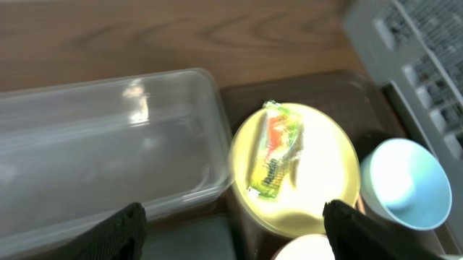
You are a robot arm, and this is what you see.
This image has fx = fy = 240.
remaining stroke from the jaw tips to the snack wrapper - 8.5 inches
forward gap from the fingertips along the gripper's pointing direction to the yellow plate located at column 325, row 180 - 8.0 inches
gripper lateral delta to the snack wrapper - right by 2.5 inches
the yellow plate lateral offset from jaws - right by 5.3 inches
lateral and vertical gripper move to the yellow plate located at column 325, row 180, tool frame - right by 5.3 inches, down by 5.7 inches
